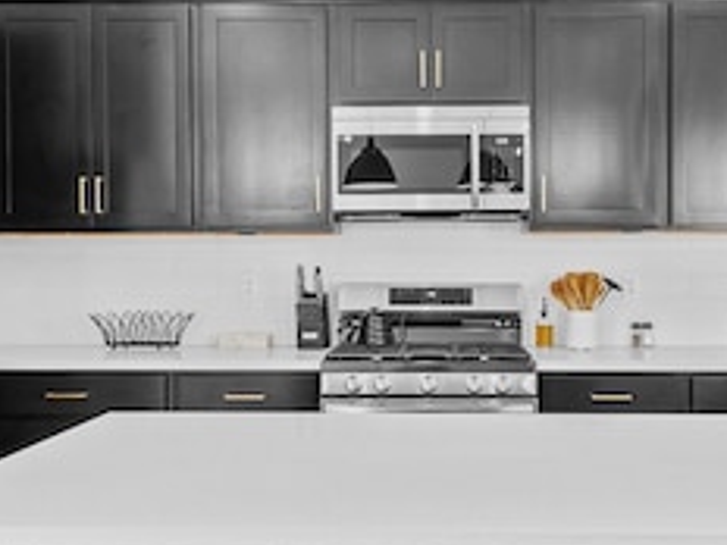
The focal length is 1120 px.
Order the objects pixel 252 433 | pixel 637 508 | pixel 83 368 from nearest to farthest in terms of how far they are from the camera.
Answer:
1. pixel 637 508
2. pixel 252 433
3. pixel 83 368

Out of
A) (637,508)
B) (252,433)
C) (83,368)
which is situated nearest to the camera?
(637,508)

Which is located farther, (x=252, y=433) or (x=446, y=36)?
(x=446, y=36)

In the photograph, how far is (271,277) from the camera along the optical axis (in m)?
4.82

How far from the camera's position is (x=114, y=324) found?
15.7 ft

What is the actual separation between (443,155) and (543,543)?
116 inches

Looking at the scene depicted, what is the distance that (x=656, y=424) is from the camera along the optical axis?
2525 millimetres

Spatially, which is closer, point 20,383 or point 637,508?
point 637,508

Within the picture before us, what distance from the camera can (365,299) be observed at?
187 inches

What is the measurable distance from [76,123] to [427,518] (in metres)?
3.28

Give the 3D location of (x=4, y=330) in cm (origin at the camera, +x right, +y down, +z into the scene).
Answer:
(-153, 25, 492)

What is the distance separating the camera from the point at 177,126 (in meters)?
4.51

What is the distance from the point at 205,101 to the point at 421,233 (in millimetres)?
1047

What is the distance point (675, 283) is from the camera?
4680mm

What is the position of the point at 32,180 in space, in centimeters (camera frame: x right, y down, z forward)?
(-131, -37, 455)

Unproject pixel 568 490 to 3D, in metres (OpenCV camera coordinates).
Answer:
(0.34, 0.36, 1.83)

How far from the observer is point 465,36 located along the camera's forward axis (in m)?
4.40

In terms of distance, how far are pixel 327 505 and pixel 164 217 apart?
2929mm

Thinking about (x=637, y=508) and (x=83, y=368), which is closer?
(x=637, y=508)

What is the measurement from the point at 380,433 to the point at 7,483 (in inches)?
31.9

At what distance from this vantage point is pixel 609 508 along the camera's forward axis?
1689mm

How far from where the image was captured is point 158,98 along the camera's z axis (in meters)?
4.51

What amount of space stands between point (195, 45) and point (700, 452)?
2963mm
